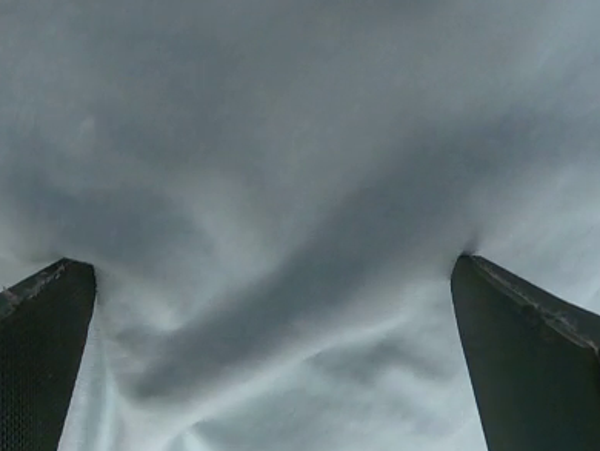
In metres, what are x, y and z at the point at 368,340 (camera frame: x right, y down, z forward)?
(0.019, 0.032, 0.170)

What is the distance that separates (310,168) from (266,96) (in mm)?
20

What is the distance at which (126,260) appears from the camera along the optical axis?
147mm

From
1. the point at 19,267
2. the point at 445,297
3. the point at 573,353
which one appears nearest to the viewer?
the point at 573,353

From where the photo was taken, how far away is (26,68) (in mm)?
123

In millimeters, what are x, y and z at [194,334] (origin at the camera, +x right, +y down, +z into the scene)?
(-28, 29, 160)

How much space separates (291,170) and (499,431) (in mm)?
71

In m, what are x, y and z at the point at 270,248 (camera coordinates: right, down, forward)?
(-0.007, 0.006, 0.150)

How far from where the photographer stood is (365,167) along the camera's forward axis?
0.470 ft

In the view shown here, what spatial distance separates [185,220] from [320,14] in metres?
0.057

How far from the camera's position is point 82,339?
0.139 metres

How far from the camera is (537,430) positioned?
0.343ft

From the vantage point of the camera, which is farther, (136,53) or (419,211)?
(419,211)

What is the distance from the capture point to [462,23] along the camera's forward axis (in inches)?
5.04

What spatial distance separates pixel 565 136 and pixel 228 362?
0.102 m

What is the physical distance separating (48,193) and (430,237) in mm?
92

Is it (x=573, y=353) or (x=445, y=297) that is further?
(x=445, y=297)

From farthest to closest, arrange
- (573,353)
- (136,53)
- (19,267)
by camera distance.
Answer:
(19,267) → (136,53) → (573,353)

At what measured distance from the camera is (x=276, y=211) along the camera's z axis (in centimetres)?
14.6

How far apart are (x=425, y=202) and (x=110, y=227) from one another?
76mm

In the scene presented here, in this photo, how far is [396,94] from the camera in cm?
13.6

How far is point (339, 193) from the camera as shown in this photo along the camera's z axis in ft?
0.478

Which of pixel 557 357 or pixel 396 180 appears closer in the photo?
pixel 557 357
